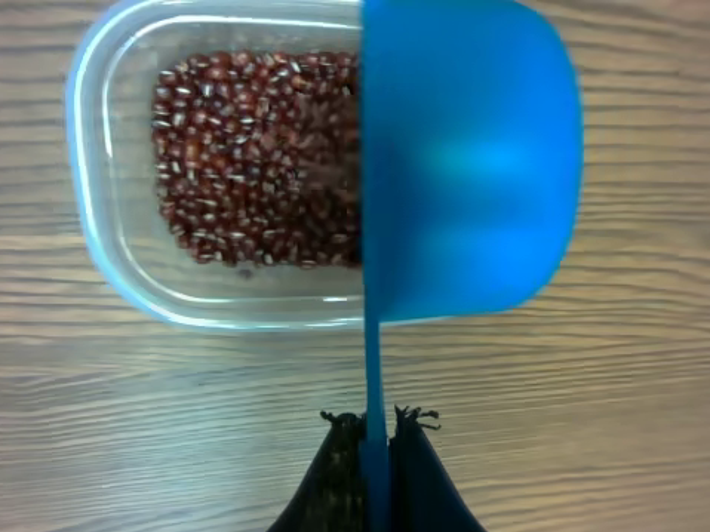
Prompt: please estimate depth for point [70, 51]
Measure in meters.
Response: 0.213

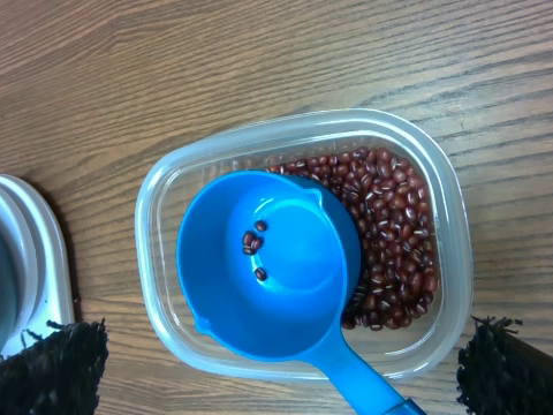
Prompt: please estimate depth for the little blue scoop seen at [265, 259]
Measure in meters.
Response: 0.215

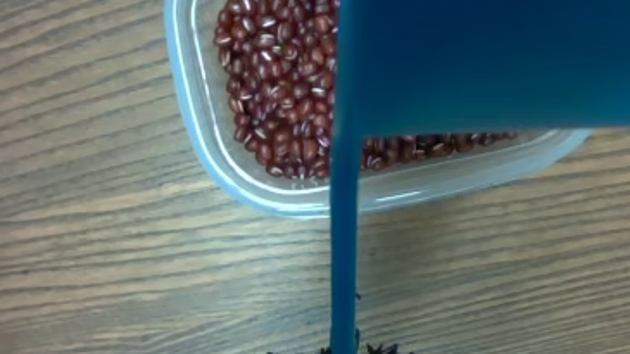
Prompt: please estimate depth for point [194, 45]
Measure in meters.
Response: 0.213

